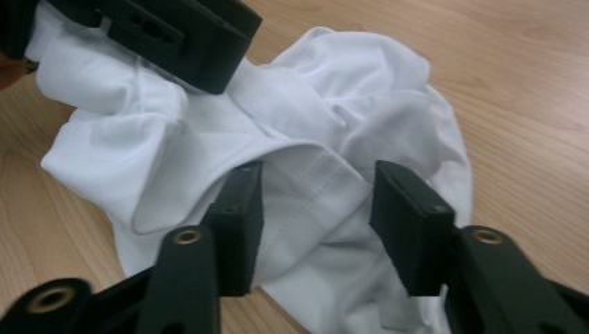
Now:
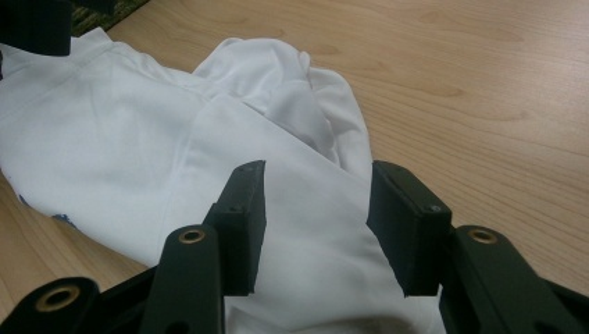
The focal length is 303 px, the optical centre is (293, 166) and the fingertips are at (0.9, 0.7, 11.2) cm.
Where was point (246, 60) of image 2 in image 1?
[344, 55]
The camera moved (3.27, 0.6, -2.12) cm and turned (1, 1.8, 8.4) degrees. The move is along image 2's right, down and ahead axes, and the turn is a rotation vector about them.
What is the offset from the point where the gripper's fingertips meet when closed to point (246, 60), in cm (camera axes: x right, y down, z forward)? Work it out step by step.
In image 1: (344, 55)
Lens distortion: small
Corrected for the turn = (344, 55) rotated by (-1, -1.8, -8.4) degrees = (318, 56)
Disparity in x = 318 − 246 = 72 px
Pixels from centre = 318 − 293 = 25 px
Depth = (focal length × move right − pixels from centre × move ahead) ÷ disparity = (303 × 3.27 − 25 × (-2.12)) ÷ 72 = (990.81 − (-53)) ÷ 72 = 1043.81 ÷ 72 = 14.5 cm
Right of the camera = (x − centre x) × depth ÷ focal length = (246 − 293) × 14.5 ÷ 303 = -2.2 cm
Down from the camera = (y − centre y) × depth ÷ focal length = (60 − 166) × 14.5 ÷ 303 = -5.1 cm
From the fingertips = (right, down, depth) − fingertips = (-2.2, -5.1, 14.5) − (0.9, 0.7, 11.2) = (-3.1, -5.8, 3.3) cm
Between the fingers? no
